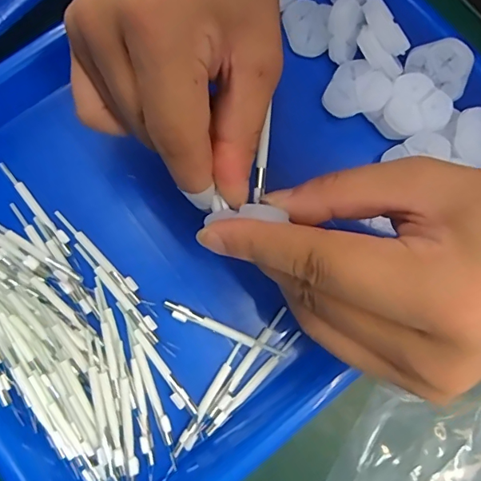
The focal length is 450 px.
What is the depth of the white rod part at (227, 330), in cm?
24.7
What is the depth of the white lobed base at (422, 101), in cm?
25.9
